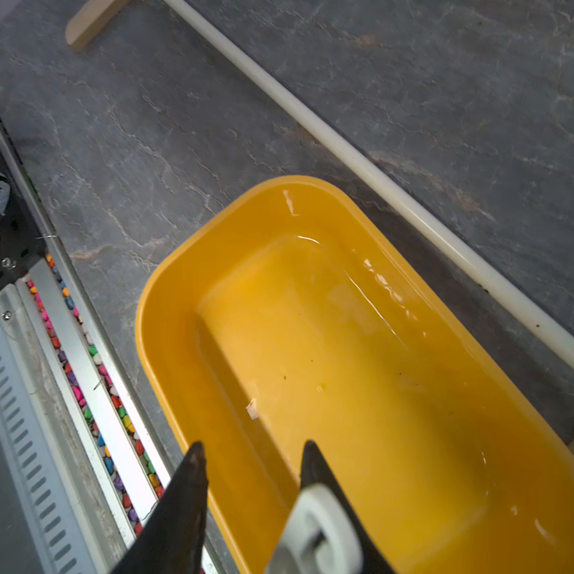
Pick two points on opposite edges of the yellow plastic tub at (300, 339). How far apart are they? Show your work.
Real size ~ 17.3 cm
Edge pixels: (227, 542), (471, 336)
Size in the image = sqrt((471 - 227)**2 + (542 - 336)**2) = 319 px
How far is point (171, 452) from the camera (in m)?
0.260
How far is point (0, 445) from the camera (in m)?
0.300
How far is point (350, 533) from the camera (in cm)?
6.2
